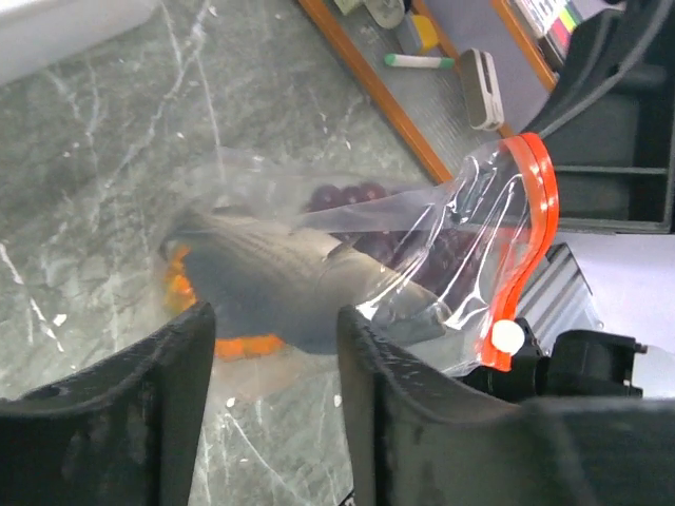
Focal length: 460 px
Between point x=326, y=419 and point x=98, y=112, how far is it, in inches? 12.6 in
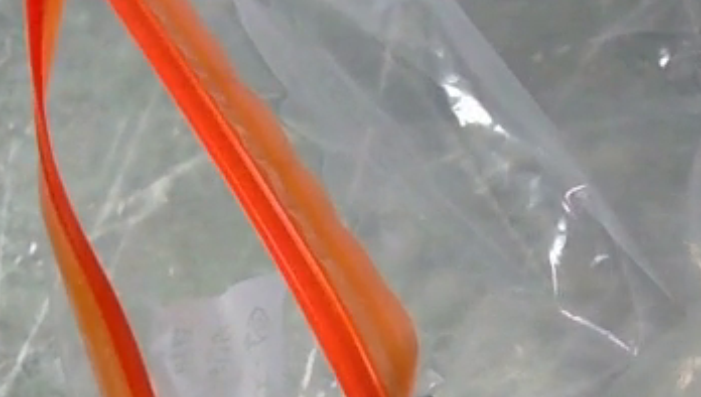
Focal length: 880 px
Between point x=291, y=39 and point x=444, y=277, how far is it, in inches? 5.4 in
